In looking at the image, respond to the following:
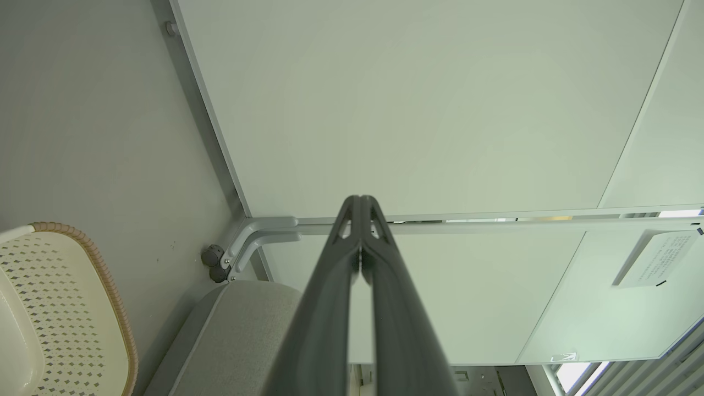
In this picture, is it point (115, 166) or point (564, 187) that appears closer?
point (115, 166)

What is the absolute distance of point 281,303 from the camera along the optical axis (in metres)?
0.66

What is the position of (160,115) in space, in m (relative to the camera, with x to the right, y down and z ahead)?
(-0.466, -0.179, 0.645)

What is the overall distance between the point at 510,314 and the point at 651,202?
2.217ft

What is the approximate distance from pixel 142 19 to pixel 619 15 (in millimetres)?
1065

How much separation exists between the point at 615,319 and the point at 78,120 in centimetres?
198.1

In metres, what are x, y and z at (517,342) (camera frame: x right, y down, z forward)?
(0.816, 0.760, 1.294)

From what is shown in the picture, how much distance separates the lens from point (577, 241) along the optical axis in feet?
3.02

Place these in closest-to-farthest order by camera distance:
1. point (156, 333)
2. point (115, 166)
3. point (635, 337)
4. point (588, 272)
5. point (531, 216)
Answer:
point (115, 166), point (156, 333), point (531, 216), point (588, 272), point (635, 337)

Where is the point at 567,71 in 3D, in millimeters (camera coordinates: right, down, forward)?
(515, -280, 625)

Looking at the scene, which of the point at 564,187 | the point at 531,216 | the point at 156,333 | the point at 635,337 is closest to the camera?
the point at 156,333

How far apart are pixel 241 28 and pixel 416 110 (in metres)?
0.47

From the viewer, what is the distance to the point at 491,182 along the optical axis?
31.95 inches

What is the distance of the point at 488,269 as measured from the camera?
1017mm

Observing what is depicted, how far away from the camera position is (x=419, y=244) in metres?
0.96

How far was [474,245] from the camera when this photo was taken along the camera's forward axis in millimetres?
951

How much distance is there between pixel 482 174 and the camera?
2.612 ft

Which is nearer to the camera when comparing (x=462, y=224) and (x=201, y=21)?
(x=201, y=21)

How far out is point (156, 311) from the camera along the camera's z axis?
609 millimetres

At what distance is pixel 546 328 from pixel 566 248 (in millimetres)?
534

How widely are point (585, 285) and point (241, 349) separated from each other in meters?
1.27

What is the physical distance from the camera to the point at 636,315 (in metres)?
1.16

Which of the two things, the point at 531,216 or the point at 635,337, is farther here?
the point at 635,337
